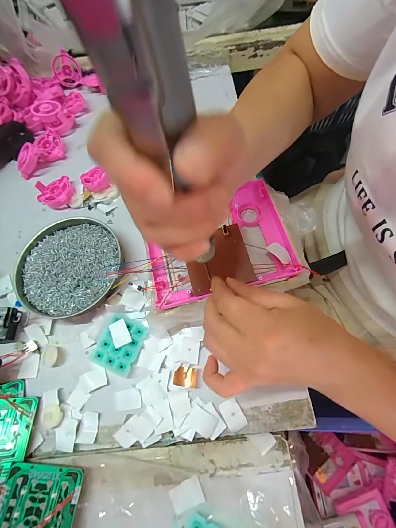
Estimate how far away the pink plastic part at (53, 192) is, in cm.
36.1
